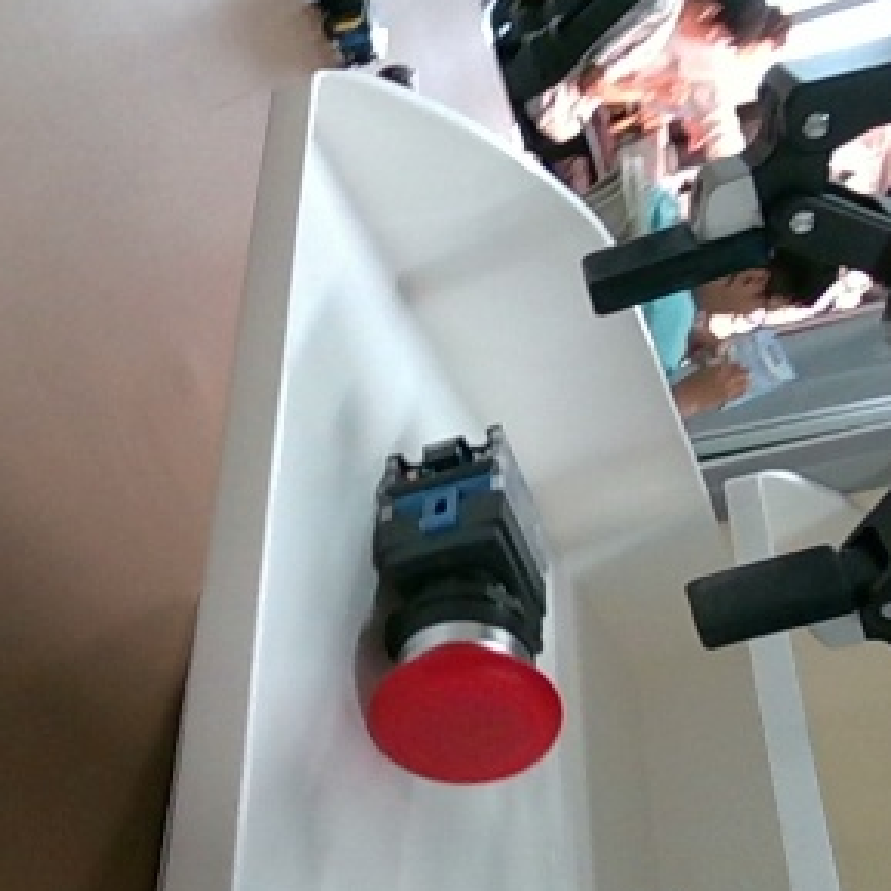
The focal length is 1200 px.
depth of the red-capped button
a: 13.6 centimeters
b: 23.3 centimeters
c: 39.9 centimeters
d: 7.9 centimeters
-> b
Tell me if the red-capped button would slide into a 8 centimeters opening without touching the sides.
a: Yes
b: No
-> a
